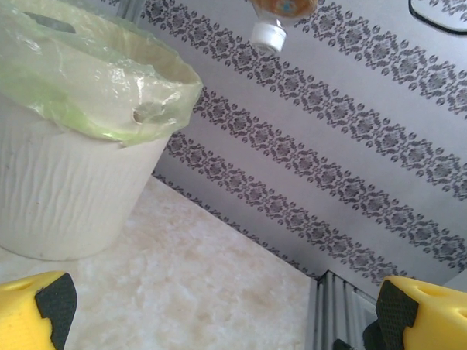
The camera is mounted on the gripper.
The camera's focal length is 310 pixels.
If the camera were rotated 180 degrees about its viewing axis, would the bottle at (279, 8) appear to the right of the gripper?
no
Which side of the image, left or right, is nearer to the bin at (86, 97)?
left
